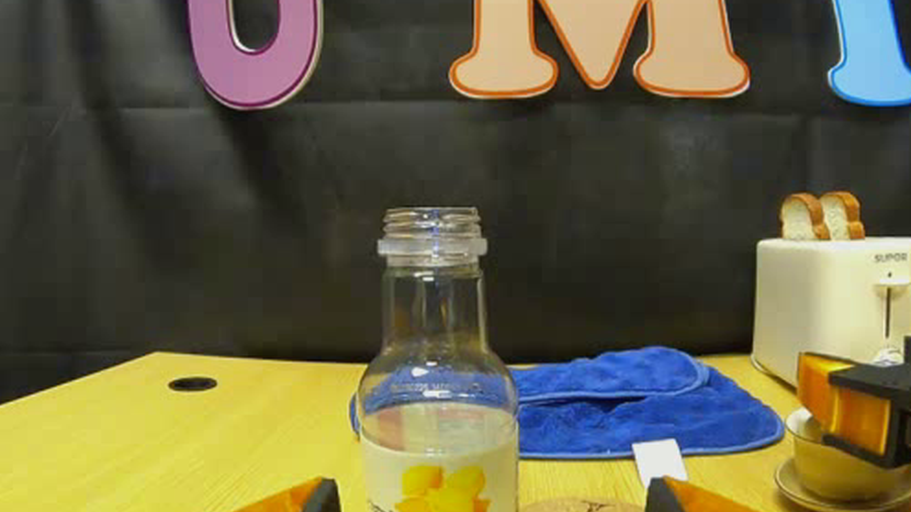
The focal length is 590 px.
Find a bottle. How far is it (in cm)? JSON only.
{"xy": [436, 400], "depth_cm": 18.6}
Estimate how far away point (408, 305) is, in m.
0.20
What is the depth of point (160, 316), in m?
0.67
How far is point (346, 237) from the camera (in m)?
0.66
